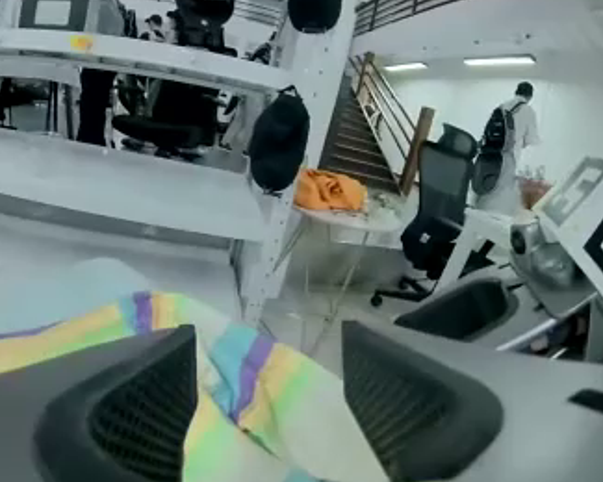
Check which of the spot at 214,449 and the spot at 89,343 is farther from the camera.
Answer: The spot at 89,343
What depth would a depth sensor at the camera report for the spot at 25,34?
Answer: Roughly 35.3 cm
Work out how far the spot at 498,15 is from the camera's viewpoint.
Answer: Roughly 256.4 cm
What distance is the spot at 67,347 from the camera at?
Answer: Roughly 22.0 cm
